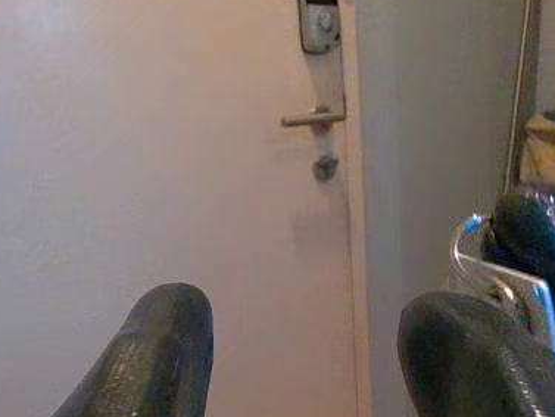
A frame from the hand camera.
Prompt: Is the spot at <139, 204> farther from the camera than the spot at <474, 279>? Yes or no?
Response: Yes.

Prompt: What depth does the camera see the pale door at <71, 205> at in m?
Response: 0.79 metres.

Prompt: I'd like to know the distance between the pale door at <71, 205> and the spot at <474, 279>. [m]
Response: 0.73 metres.

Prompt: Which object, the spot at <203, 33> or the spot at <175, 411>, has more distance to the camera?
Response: The spot at <203, 33>.

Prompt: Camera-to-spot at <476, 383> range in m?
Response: 0.08 metres.

